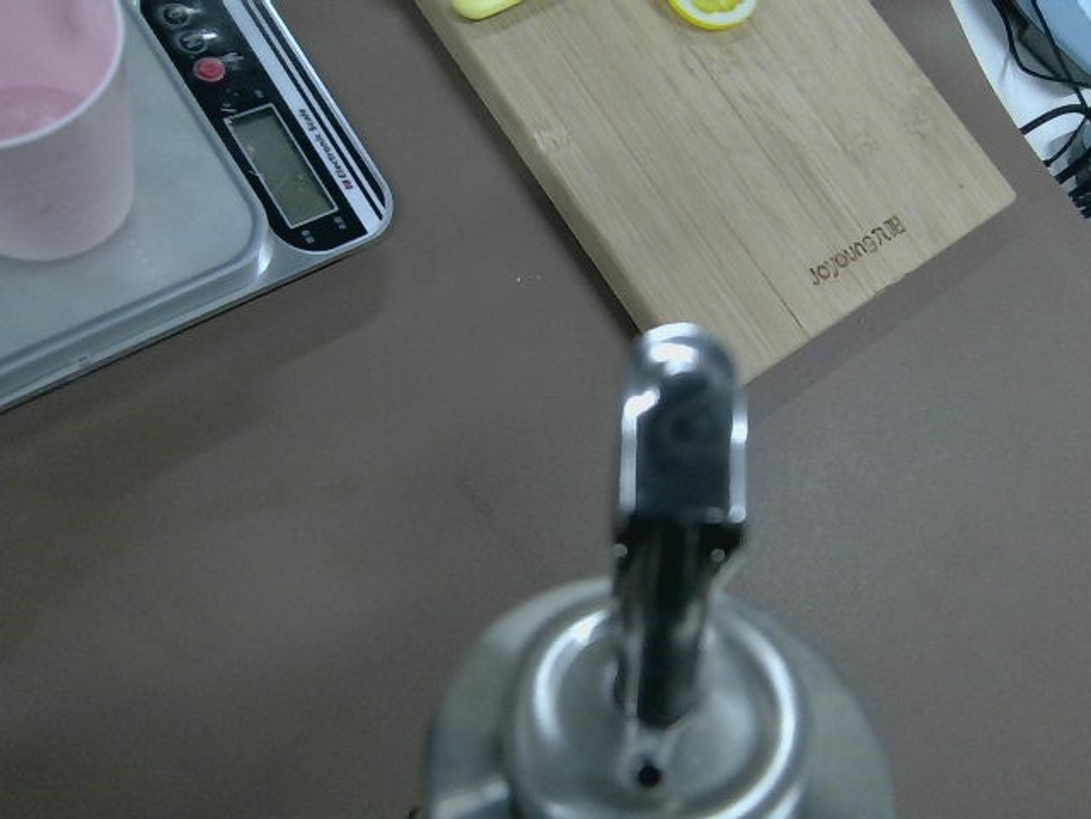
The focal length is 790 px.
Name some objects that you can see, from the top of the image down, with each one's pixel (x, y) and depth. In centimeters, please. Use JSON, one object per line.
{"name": "pink plastic cup", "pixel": [67, 171], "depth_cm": 21.7}
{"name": "digital kitchen scale", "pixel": [251, 180], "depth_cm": 31.3}
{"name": "wooden cutting board", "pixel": [756, 183], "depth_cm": 38.8}

